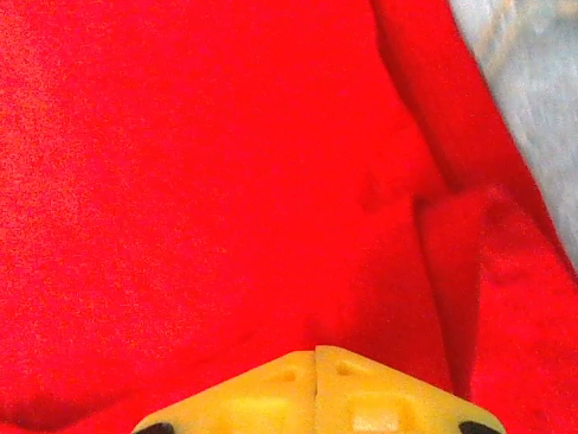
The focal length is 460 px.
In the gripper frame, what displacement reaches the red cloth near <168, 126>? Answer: left by 5.0 cm, up by 2.6 cm, forward by 8.5 cm
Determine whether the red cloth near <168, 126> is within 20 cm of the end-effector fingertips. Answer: yes
